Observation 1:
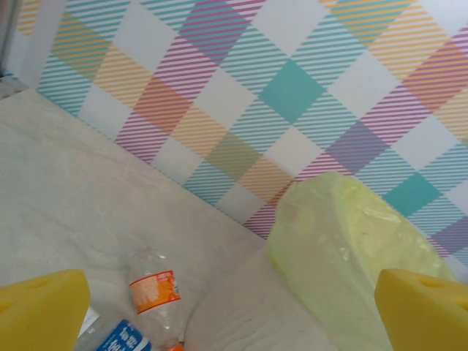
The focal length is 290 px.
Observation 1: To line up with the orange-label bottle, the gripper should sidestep left.
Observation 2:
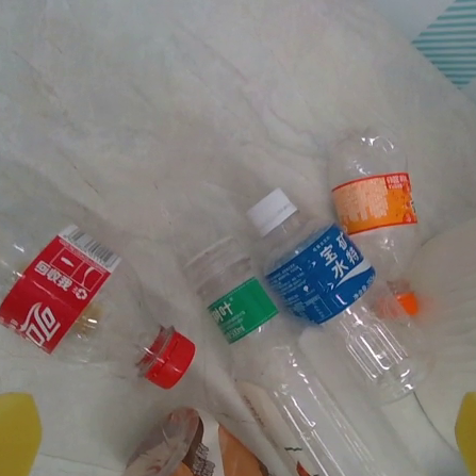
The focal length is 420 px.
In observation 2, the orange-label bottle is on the right.
